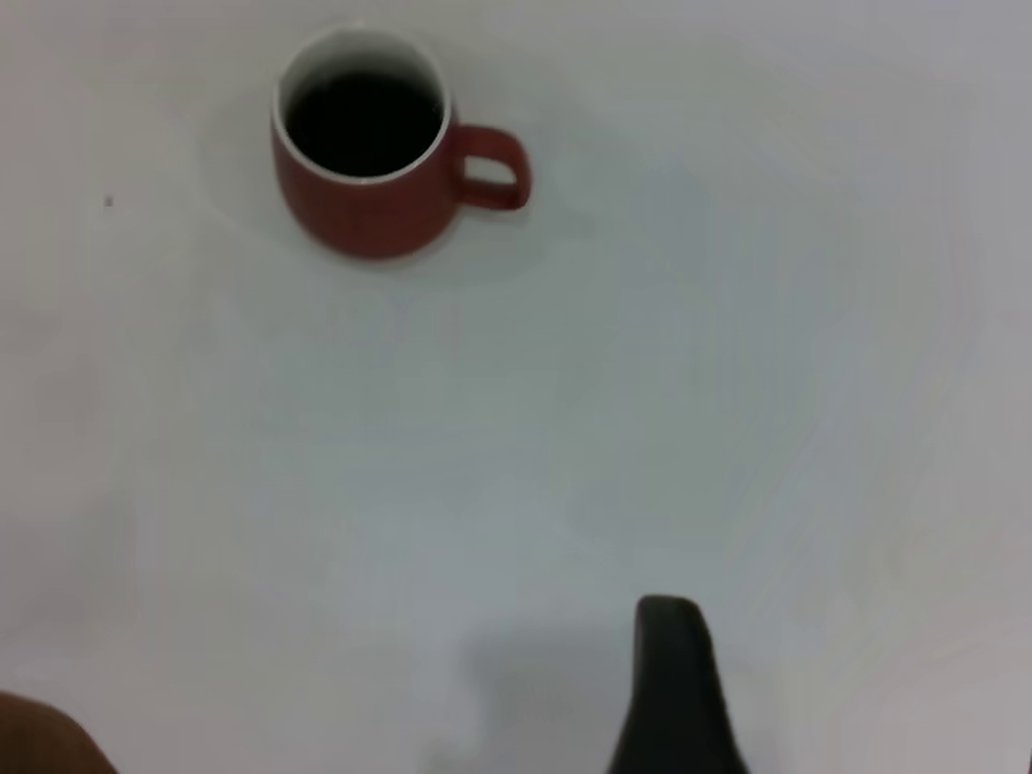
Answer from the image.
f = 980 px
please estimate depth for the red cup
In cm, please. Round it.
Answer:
Somewhere near 47 cm.
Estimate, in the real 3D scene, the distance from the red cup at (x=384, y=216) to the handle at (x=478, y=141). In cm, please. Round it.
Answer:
Around 6 cm.
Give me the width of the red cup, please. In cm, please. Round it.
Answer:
Looks like 11 cm.
